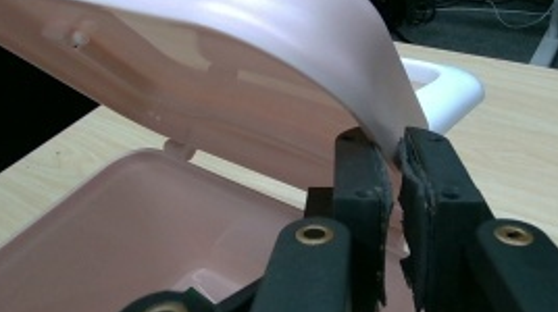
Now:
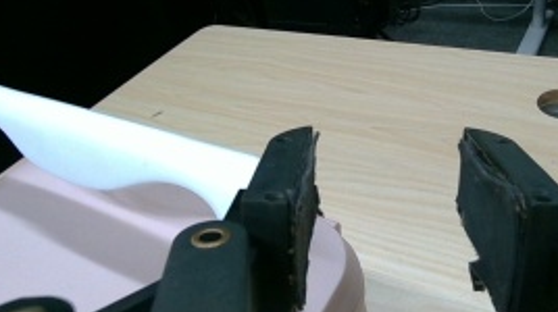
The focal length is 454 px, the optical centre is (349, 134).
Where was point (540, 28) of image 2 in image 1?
[555, 38]
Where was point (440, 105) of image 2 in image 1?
[472, 113]
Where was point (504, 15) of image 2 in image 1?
[520, 23]
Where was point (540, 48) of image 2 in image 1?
[554, 59]
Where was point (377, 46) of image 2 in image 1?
[405, 49]
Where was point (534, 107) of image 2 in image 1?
out of view
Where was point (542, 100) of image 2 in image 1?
out of view
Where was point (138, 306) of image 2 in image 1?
on the gripper
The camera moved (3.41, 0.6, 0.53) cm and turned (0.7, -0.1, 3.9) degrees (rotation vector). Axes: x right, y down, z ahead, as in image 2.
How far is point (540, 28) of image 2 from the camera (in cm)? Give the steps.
Match in image 1: (555, 38)
Lens distortion: small
Without the rotation = (555, 38) rotated by (-0.7, 0.1, -3.9) degrees = (549, 30)
Shift in x = 549 - 540 = 9 px, too small to triangulate
Estimated depth ~ 163.1 cm
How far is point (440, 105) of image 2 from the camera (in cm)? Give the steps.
Match in image 1: (472, 113)
Lens distortion: small
Without the rotation = (472, 113) rotated by (-0.7, 0.1, -3.9) degrees = (471, 110)
Shift in x = 471 - 440 = 31 px
Pixels from centre = 471 - 349 = 122 px
Depth = (focal length * move right - pixels from centre * move ahead) / shift = (454 * 3.41 - 122 * 0.53) / 31 = (1548.14 - 64.66) / 31 = 1483.48 / 31 = 47.9 cm
